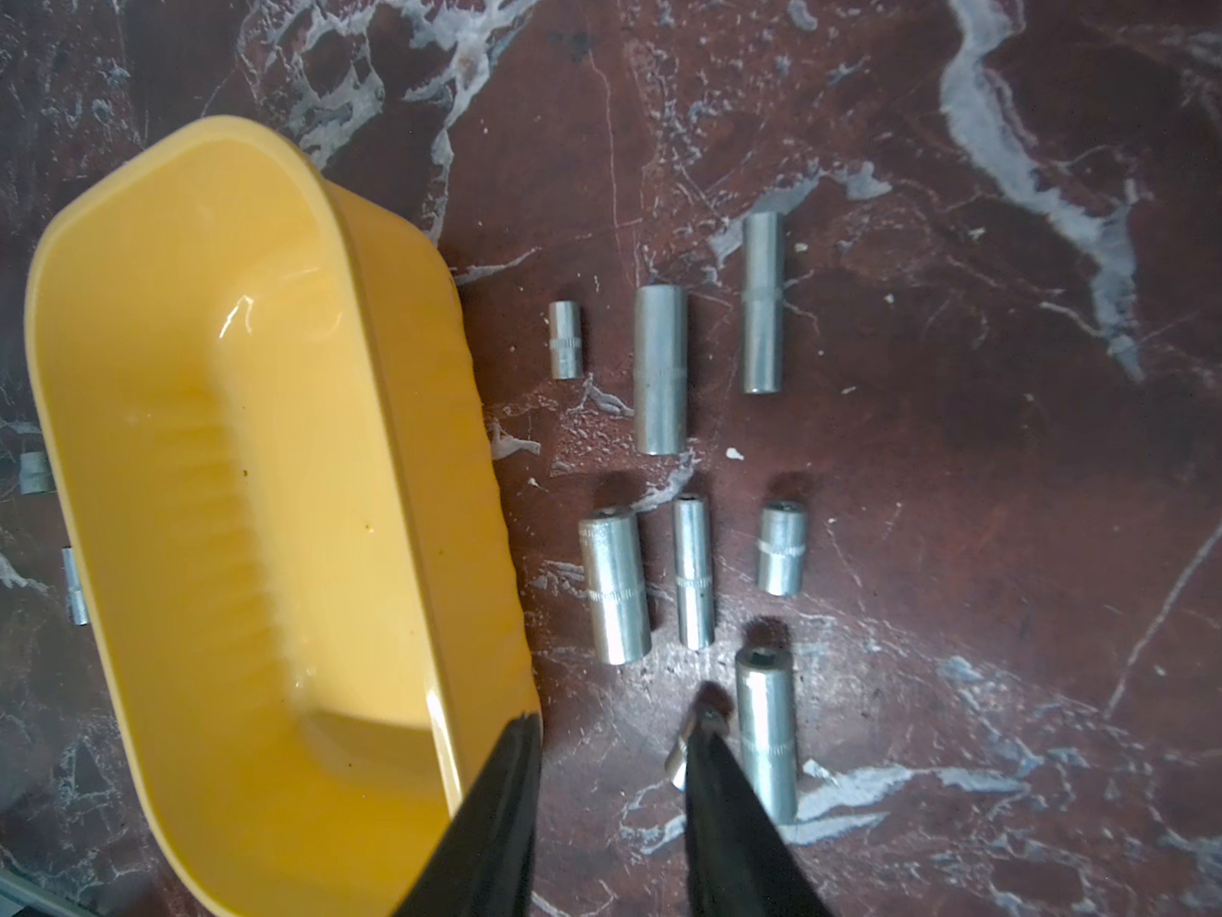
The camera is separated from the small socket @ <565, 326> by 17.3cm.
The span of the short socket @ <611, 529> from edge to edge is 1.9cm.
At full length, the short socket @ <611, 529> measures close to 4.9cm.
